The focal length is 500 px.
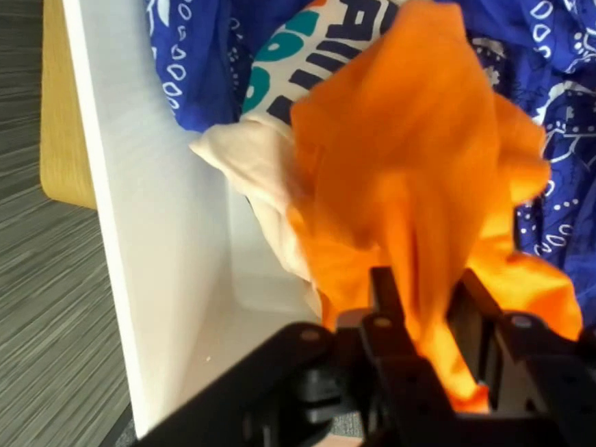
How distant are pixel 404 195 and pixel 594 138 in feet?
0.433

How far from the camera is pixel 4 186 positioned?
0.488 m

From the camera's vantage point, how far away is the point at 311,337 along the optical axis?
11.8cm

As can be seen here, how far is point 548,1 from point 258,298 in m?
0.305

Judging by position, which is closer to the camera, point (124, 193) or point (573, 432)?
point (573, 432)

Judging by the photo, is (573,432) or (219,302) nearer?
(573,432)

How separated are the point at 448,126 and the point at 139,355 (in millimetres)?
198

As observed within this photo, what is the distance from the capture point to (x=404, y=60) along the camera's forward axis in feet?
0.591

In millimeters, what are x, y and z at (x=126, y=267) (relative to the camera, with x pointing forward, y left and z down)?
(249, 83, 21)

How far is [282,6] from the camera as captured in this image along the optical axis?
245 mm

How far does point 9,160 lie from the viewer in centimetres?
48.9

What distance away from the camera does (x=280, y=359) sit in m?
0.110

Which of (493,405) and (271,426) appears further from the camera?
(493,405)

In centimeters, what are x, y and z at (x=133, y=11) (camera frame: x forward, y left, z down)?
(23.4, 7.4, -9.6)

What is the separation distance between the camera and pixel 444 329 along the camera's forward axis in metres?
0.157

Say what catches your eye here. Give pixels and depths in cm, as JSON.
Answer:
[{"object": "orange cloth", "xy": [404, 139], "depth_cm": 17.3}, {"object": "white bin", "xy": [158, 257], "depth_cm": 28.4}, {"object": "cream printed cloth", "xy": [329, 51], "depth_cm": 21.8}]

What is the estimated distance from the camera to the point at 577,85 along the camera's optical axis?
228 millimetres

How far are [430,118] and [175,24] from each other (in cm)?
13.3
